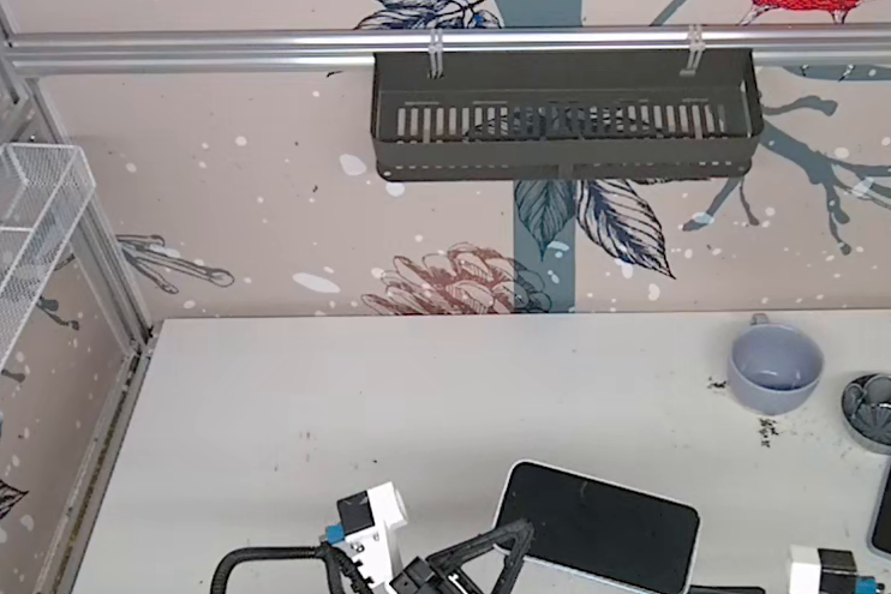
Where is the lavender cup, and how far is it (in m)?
(775, 369), 1.146 m
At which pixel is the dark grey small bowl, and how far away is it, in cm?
(886, 412), 111.7 cm
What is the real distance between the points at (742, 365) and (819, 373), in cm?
9.5
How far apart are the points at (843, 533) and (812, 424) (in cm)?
16.5
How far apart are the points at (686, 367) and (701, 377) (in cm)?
2.5
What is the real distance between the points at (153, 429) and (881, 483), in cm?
92.9
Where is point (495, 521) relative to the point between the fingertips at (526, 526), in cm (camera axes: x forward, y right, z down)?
0.0, -2.4, -0.4
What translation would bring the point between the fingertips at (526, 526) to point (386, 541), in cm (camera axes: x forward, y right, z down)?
-1.0, -10.5, 1.0
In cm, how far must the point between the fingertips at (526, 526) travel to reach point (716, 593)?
17.3
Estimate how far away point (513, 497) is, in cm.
66.3
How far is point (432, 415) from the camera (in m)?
1.155
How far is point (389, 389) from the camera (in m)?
1.176
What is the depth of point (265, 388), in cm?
117.8
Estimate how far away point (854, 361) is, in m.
1.214
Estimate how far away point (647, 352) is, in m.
1.215
